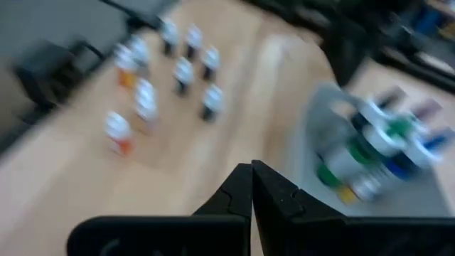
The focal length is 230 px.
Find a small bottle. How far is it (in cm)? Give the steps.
Position in the image: (210, 60)
Edge pixels: (211, 46), (211, 79)
Size in pixels = 79 - 46 = 33 px
Real size ≈ 4.5 cm
Distance = focal length · real size / size in pixels = 230 · 4.5 / 33 = 31.4 cm
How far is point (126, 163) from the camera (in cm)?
22.5
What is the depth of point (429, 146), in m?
0.22
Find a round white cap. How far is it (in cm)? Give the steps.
Position in the image: (214, 92)
Edge pixels: (210, 109), (216, 86)
Size in pixels = √((216 - 210)² + (109 - 86)²) = 24 px
Real size ≈ 2.7 cm
Distance = focal length · real size / size in pixels = 230 · 2.7 / 24 = 25.9 cm
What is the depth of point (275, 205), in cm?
6.9
